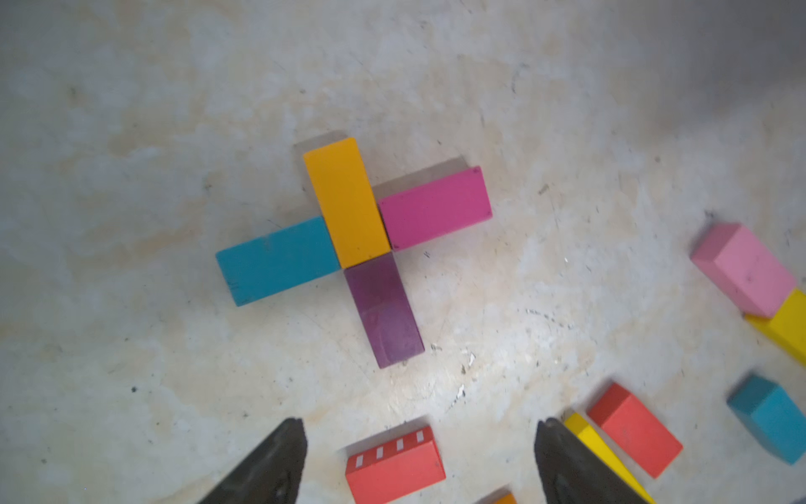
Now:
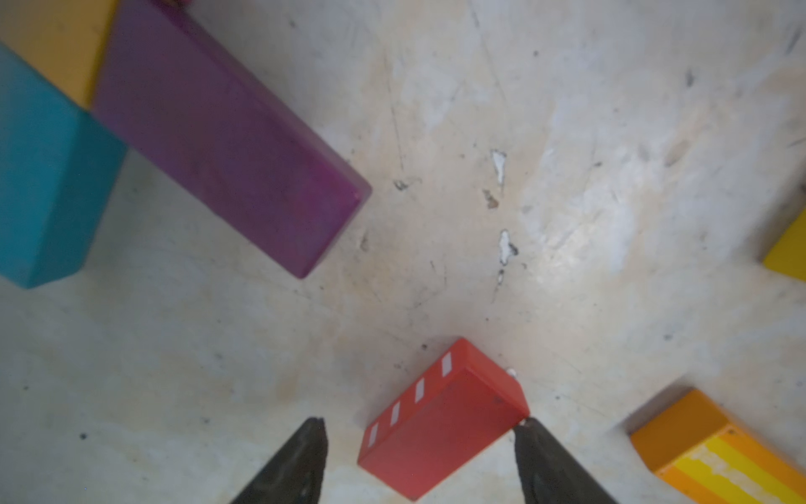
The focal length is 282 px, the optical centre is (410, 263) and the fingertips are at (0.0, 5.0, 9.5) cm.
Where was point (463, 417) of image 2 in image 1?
[416, 467]
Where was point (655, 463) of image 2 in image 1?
out of view
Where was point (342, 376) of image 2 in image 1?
[354, 420]
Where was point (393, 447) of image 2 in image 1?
[372, 472]
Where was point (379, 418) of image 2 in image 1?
[364, 453]
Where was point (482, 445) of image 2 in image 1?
[423, 485]
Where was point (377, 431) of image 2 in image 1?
[362, 459]
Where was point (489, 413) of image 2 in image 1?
[432, 469]
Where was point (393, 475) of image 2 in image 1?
[360, 491]
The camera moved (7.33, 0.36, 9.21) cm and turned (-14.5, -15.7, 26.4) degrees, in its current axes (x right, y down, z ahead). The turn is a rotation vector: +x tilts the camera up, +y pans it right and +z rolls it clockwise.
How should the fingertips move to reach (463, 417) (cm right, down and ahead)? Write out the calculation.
In image 1: (416, 467)
Lens distortion: small, but non-square pixels can throw off triangulation
Estimated depth ≈ 8.7 cm
Right of the camera ≈ 1.6 cm
Down from the camera ≈ 4.4 cm
From the fingertips = (right, down, depth) − fingertips = (1.6, 4.4, 8.7) − (0.0, 5.0, 9.5) = (1.6, -0.6, -0.8) cm
If I closed now, would that point be between the fingertips? yes
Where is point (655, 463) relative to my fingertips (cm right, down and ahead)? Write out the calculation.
In image 1: out of view, so can't triangulate
Estimated depth ≈ 9.3 cm
Right of the camera ≈ 8.1 cm
Down from the camera ≈ 6.2 cm
From the fingertips = (right, down, depth) − fingertips = (8.1, 6.2, 9.3) − (0.0, 5.0, 9.5) = (8.1, 1.2, -0.2) cm
If I closed now, would that point be between the fingertips? no
